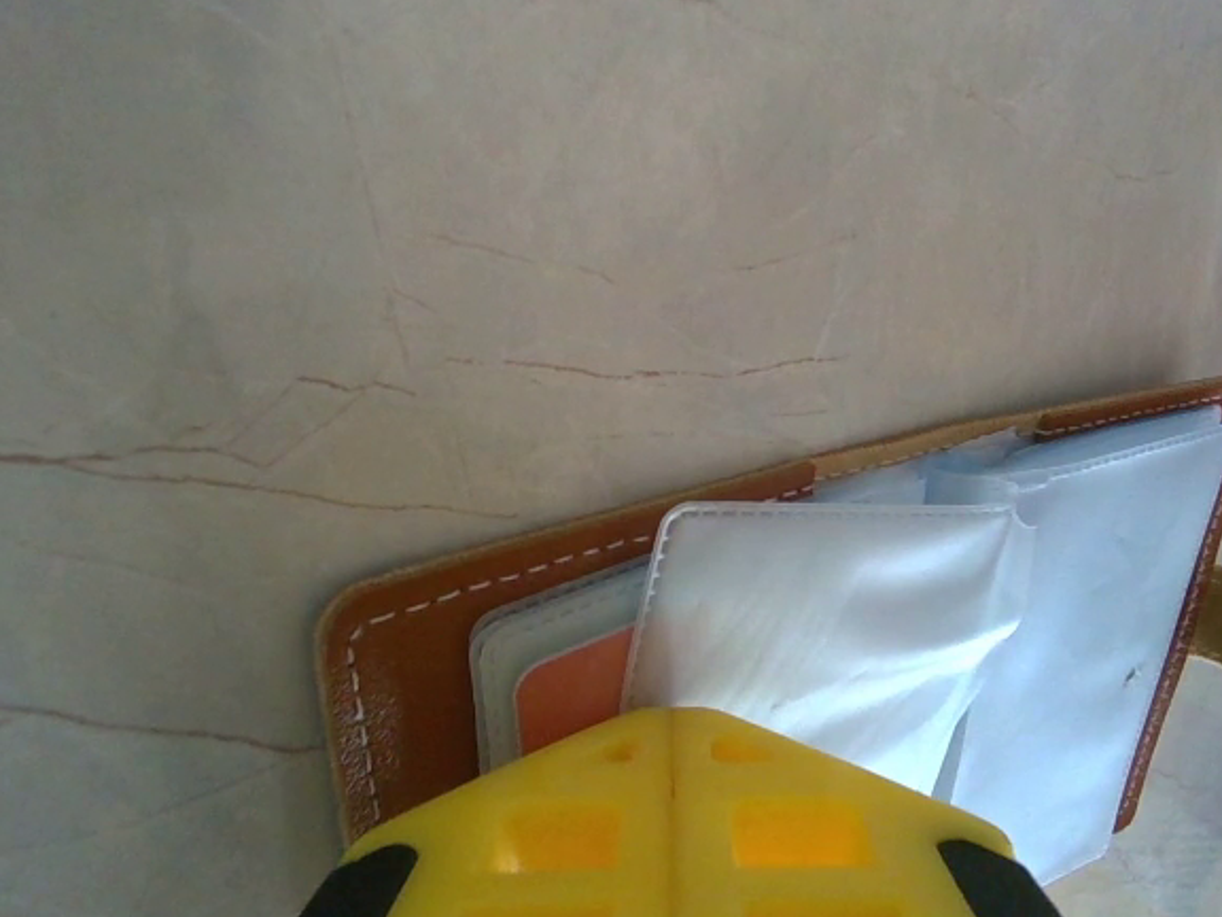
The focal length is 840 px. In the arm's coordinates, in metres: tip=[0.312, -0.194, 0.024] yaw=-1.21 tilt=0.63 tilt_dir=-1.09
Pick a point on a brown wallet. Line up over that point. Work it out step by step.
Brown wallet: pixel (391, 646)
Spot straight below the gripper: (625, 708)
Error right in the picture ≈ -0.027 m
Error up in the picture ≈ 0.023 m
Picture right, in the arm's axes = (cos(yaw), sin(yaw)) = (cos(-1.21), sin(-1.21)) = (0.353, -0.936)
Picture up, in the arm's axes = (-sin(yaw), cos(yaw)) = (0.936, 0.353)
Move = error right × picture right + error up × picture up = -0.027 × (0.353, -0.936) + 0.023 × (0.936, 0.353) = (0.012, 0.033) m
Target = tip + move = (0.312, -0.194) + (0.012, 0.033) = (0.324, -0.161) m
Length of the move = √(0.012² + 0.033²) = 0.035 m
Lined up before moving (within 0.02 m)? 0.035 ≥ 0.02, so no
